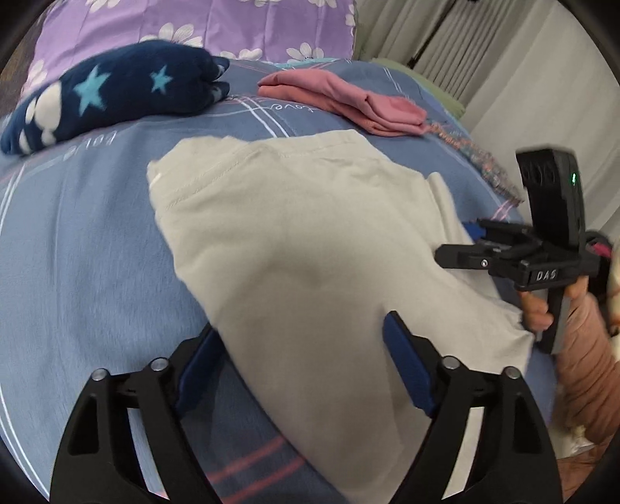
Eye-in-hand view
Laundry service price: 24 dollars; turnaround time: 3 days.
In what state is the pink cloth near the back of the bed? The pink cloth is folded.
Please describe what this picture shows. The picture shows a pale garment being held by grippers above a bed with a blue cover, with other fabric items lying behind it and a person's hand holding a black device at the right.
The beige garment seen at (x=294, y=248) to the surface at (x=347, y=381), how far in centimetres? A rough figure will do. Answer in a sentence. The estimated distance from the surface at (x=347, y=381) to the beige garment seen at (x=294, y=248) is 7 centimetres.
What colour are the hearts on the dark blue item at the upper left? They are stars, in light blue.
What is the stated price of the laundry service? 24 dollars.
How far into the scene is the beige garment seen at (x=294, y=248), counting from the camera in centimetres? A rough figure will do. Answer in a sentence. The distance from the camera to the beige garment seen at (x=294, y=248) is 12 centimetres.
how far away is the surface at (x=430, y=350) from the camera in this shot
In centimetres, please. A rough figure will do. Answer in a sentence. The surface at (x=430, y=350) appears at a camera distance of 8 centimetres.
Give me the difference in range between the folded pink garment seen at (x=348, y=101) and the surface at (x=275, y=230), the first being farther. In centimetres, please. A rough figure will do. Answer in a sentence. Behind the surface at (x=275, y=230), at a greater camera distance, sits the folded pink garment seen at (x=348, y=101), by 13 centimetres.
